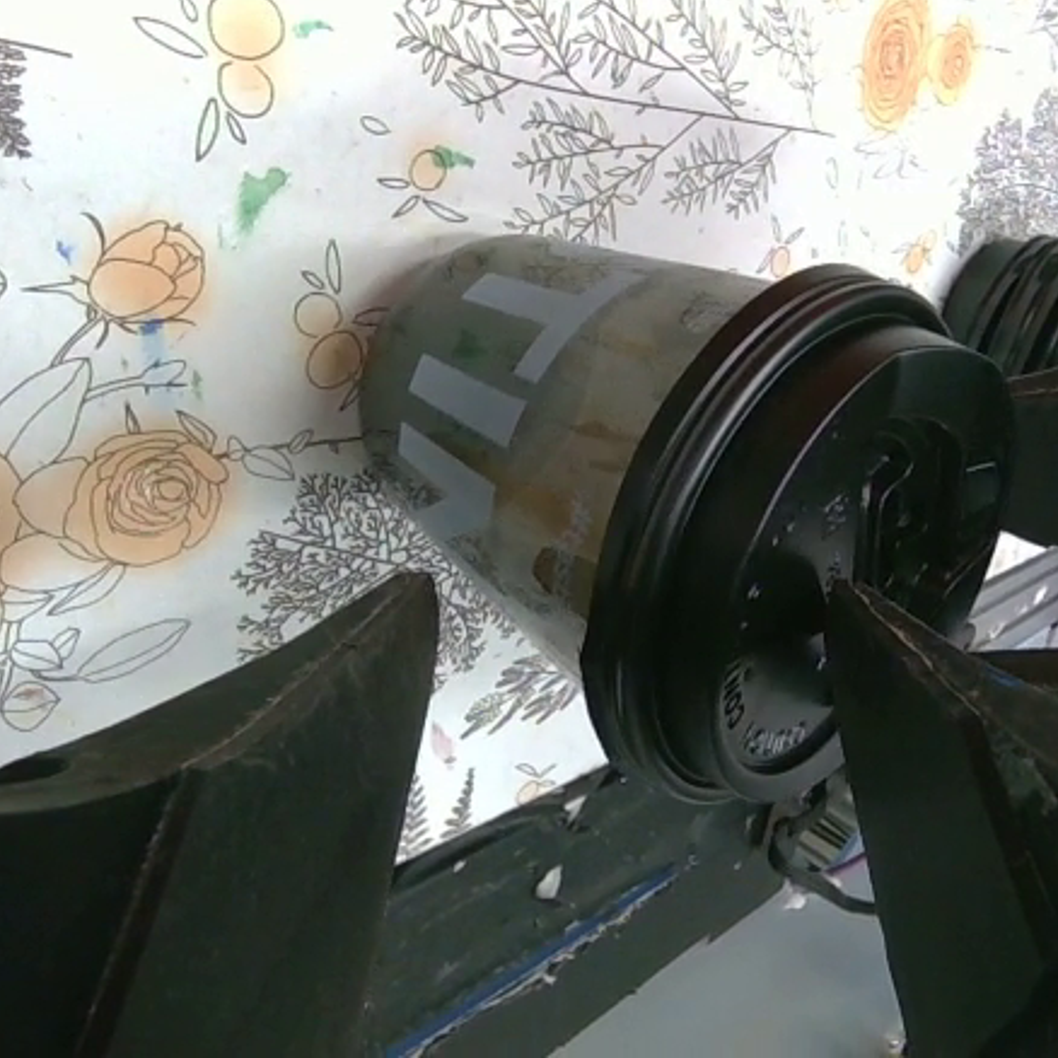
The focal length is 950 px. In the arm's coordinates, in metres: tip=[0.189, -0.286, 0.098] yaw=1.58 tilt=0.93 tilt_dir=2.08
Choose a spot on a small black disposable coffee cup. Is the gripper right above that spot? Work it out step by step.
Small black disposable coffee cup: pixel (653, 448)
Where the gripper would land: (428, 502)
Offset right in the image ≈ -0.008 m (as if seen from straight overhead; perspective puts the point's pixel right of the landing spot)
Offset up in the image ≈ 0.033 m
Image right, in the arm's axes = (cos(yaw), sin(yaw)) = (cos(1.58), sin(1.58)) = (-0.009, 1.000)
Image up, in the arm's axes = (-sin(yaw), cos(yaw)) = (-1.000, -0.009)
Move = offset right × image right + offset up × image up = -0.008 × (-0.009, 1.000) + 0.033 × (-1.000, -0.009) = (-0.033, -0.008) m
New position = tip + move = (0.189, -0.286) + (-0.033, -0.008) = (0.156, -0.294) m
Distance to move = √((-0.033)² + (-0.008)²) = 0.034 m
Lined up (within 0.02 m)? 0.034 ≥ 0.02, so no
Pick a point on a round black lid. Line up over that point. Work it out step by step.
Round black lid: pixel (832, 443)
Where the gripper would land: (428, 502)
Offset right in the image ≈ 0.010 m
Offset up in the image ≈ 0.032 m
Image right, in the arm's axes = (cos(yaw), sin(yaw)) = (cos(1.58), sin(1.58)) = (-0.009, 1.000)
Image up, in the arm's axes = (-sin(yaw), cos(yaw)) = (-1.000, -0.009)
Move = offset right × image right + offset up × image up = 0.010 × (-0.009, 1.000) + 0.032 × (-1.000, -0.009) = (-0.032, 0.010) m
New position = tip + move = (0.189, -0.286) + (-0.032, 0.010) = (0.157, -0.276) m
Distance to move = √((-0.032)² + 0.010²) = 0.034 m
Lined up already (within 0.02 m)? 0.034 ≥ 0.02, so no
